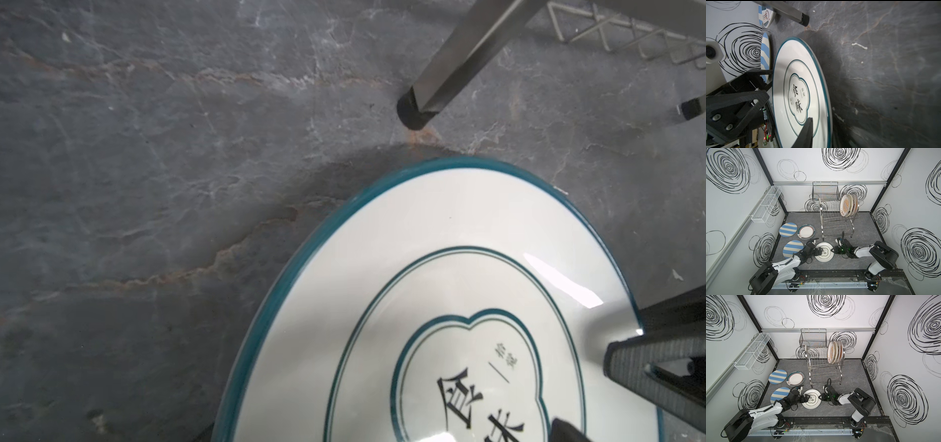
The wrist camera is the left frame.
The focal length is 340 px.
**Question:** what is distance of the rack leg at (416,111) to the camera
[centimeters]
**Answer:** roughly 14.7 centimeters

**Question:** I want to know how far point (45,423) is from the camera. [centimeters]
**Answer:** roughly 9.1 centimeters

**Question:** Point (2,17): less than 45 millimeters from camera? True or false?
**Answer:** false

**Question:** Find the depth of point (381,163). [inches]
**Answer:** roughly 5.7 inches

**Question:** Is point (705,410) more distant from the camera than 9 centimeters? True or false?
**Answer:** true

